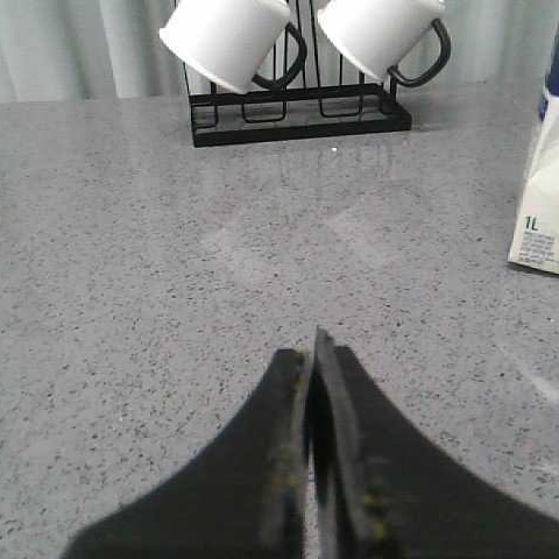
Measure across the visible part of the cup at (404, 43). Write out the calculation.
Physical span: about 10.8 cm
Endpoints: (332, 43), (450, 43)
Span in pixels = 450 - 332 = 118 px
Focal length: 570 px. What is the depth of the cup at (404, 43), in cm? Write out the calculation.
Distance = focal length * physical span / span in pixels = 570 * 10.8 / 118 = 52.2 cm
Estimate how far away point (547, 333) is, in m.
0.316
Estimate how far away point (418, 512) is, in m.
0.062
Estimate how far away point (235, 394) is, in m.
0.281
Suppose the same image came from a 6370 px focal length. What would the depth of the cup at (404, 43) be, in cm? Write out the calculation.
Distance = focal length * physical span / span in pixels = 6370 * 10.8 / 118 = 583.0 cm
